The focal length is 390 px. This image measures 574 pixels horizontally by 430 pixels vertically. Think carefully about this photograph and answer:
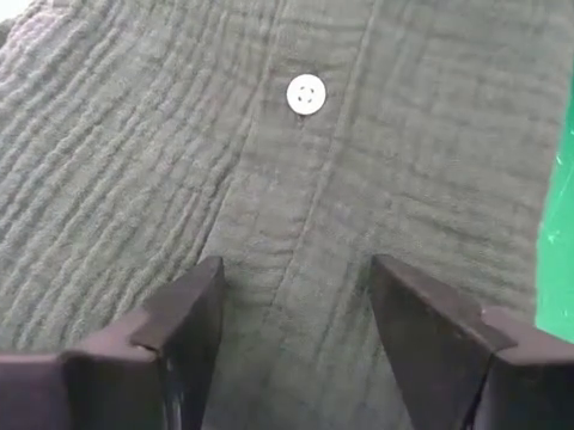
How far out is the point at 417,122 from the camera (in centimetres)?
11.6

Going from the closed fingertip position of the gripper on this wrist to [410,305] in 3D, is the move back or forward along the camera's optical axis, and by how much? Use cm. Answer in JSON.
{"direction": "back", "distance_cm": 2.4}

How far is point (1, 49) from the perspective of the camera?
114mm

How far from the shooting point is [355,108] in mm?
115

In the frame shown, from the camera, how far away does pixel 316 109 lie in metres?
0.115

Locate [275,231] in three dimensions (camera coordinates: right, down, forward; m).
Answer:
(-0.003, 0.004, 0.107)

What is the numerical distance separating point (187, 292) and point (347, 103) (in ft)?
0.236

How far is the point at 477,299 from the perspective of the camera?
10.4cm

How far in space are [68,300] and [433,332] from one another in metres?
0.088

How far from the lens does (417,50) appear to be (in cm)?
12.0

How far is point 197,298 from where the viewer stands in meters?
0.076

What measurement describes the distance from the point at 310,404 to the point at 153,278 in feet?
0.169

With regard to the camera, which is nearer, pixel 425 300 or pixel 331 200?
pixel 425 300

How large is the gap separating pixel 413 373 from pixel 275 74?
0.089 meters

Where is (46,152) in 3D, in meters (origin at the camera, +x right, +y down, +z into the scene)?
(-0.071, -0.019, 0.109)

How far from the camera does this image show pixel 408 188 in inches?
4.40

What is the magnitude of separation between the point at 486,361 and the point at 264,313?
54 mm

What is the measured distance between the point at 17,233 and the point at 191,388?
6.8cm

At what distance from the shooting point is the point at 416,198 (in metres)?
0.111

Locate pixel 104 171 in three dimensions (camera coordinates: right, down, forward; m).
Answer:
(-0.052, -0.012, 0.107)

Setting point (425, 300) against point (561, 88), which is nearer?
point (425, 300)

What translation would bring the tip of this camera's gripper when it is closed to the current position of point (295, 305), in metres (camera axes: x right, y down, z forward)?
(-0.001, 0.005, -0.008)

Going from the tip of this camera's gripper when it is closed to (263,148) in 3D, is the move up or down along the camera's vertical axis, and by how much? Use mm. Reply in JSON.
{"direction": "up", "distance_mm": 38}

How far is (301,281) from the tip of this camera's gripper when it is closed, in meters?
0.006

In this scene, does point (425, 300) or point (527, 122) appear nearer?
point (425, 300)
